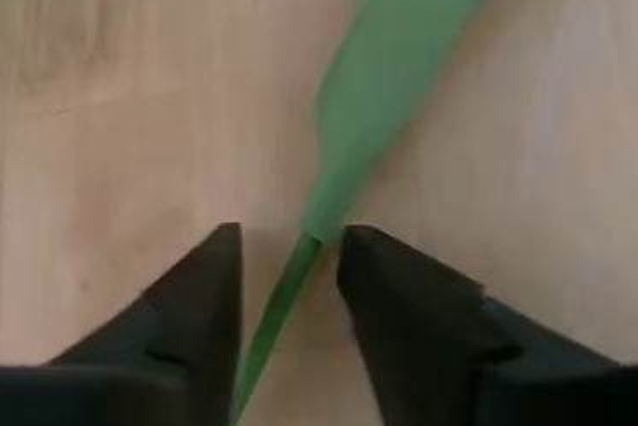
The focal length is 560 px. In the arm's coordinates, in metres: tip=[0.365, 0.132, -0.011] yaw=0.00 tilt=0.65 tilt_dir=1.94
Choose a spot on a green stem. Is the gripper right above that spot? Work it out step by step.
Green stem: at (271, 318)
Where the gripper would land: (301, 256)
Gap right in the image ≈ -0.005 m
Gap up in the image ≈ -0.011 m
Image right, in the arm's axes = (cos(yaw), sin(yaw)) = (cos(0.00), sin(0.00)) = (1.000, 0.000)
Image up, in the arm's axes = (-sin(yaw), cos(yaw)) = (0.000, 1.000)
Move = gap right * image right + gap up * image up = -0.005 * (1.000, 0.000) + (-0.011) * (0.000, 1.000) = (-0.005, -0.011) m
New position = tip + move = (0.365, 0.132) + (-0.005, -0.011) = (0.360, 0.121) m
Distance to move = sqrt((-0.005)^2 + (-0.011)^2) = 0.012 m
Lined up (within 0.02 m)? 0.012 < 0.02, so yes
